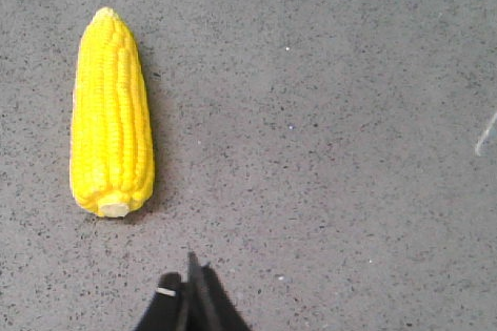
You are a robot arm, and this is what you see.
Operator: In order to align with the corn, should the arm translate left or right?
Robot: left
Operator: How far ahead, along the approach direction, is the corn from the gripper fingers (centimetres)? No need to be exact.
Robot: 19
